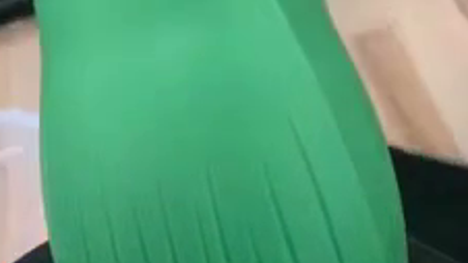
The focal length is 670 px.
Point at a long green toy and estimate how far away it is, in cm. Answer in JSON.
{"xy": [218, 179], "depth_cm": 6.9}
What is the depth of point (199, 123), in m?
0.07
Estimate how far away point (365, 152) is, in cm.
7.3
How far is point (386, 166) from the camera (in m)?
0.08
